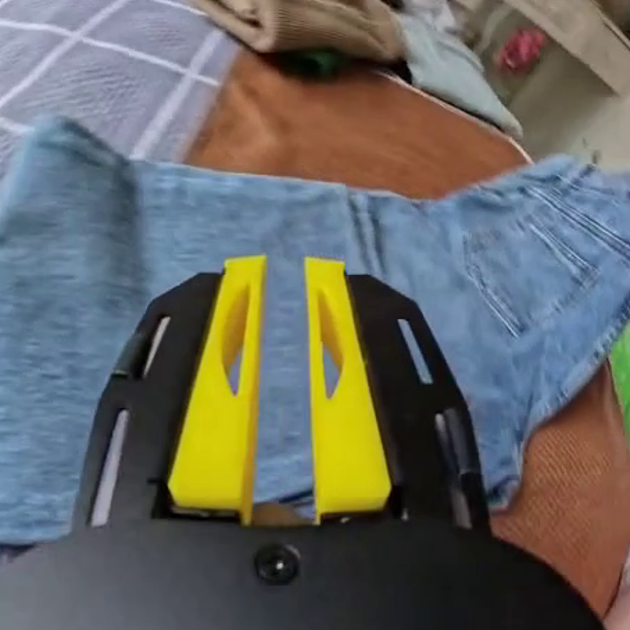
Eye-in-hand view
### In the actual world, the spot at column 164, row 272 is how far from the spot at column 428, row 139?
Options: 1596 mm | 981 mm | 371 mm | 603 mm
981 mm

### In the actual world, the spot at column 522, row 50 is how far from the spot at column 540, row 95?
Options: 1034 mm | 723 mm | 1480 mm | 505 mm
1480 mm

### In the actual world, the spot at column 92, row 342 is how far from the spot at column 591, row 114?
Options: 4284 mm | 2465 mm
4284 mm

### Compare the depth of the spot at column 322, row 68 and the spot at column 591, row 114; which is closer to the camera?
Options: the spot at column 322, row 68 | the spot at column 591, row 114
the spot at column 322, row 68

